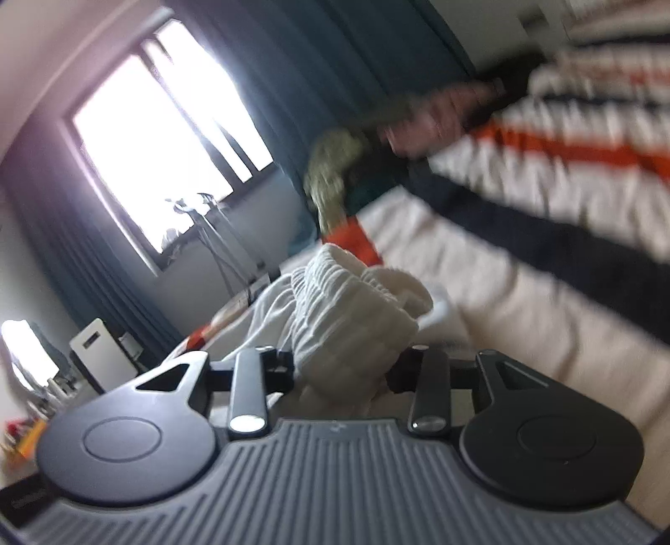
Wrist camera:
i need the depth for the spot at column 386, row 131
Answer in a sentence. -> From the viewpoint of this photo, the spot at column 386, row 131 is 1.4 meters away.
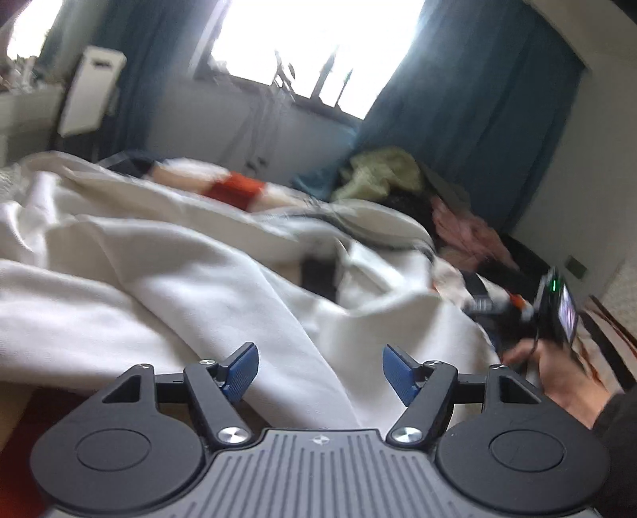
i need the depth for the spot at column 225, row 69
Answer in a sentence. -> From the viewpoint of this photo, the spot at column 225, row 69 is 1.4 meters away.
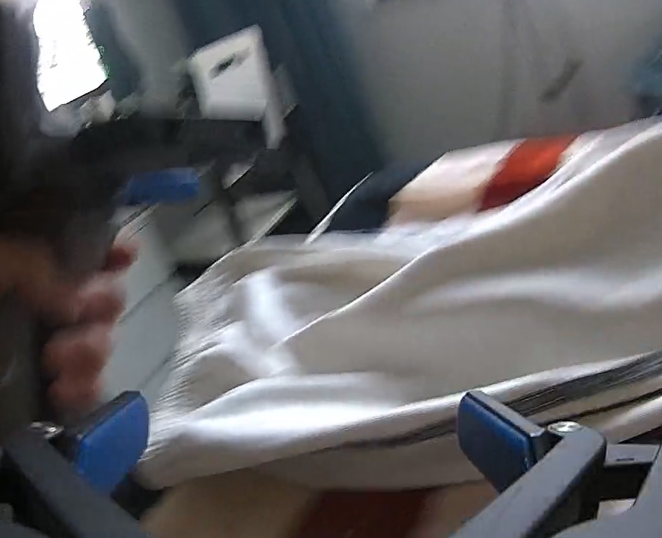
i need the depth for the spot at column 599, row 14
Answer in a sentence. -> From the viewpoint of this photo, the spot at column 599, row 14 is 1.5 meters away.
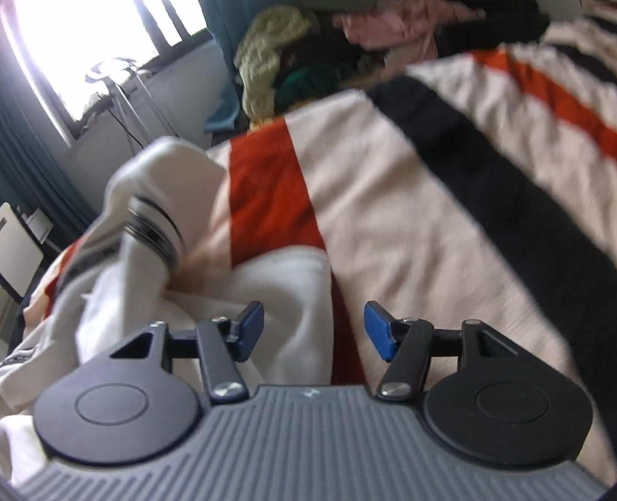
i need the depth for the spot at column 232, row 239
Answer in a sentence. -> From the viewpoint of this photo, the spot at column 232, row 239 is 0.3 meters away.
